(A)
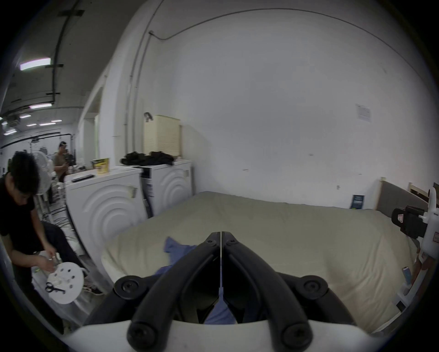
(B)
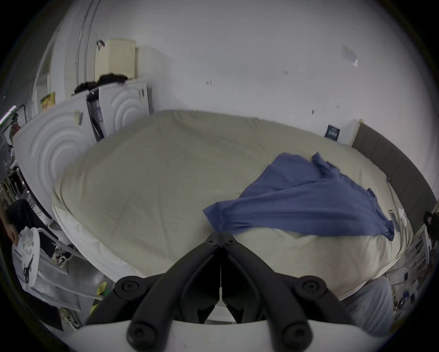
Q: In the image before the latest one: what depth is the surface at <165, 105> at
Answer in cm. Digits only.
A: 119.6
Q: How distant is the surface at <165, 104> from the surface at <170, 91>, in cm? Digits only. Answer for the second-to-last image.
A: 15.3
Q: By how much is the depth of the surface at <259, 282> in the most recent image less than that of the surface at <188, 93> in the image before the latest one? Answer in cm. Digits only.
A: 112.2
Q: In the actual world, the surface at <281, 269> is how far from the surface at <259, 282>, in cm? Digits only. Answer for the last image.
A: 18.5
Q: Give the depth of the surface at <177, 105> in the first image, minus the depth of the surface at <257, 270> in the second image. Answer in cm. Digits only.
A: 114.3
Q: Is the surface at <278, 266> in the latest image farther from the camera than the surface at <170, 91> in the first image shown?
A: no
